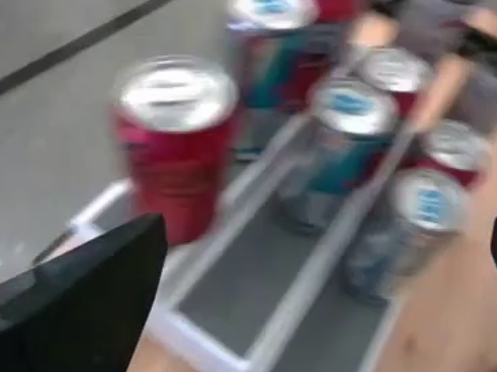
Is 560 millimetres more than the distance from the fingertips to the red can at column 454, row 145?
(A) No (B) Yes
B
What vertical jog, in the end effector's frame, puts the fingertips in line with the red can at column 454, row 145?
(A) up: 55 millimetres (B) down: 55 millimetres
B
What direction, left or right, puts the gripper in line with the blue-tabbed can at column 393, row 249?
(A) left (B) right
B
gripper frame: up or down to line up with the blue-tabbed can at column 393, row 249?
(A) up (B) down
B
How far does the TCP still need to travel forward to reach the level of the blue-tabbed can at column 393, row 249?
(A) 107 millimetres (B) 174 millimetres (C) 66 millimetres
B
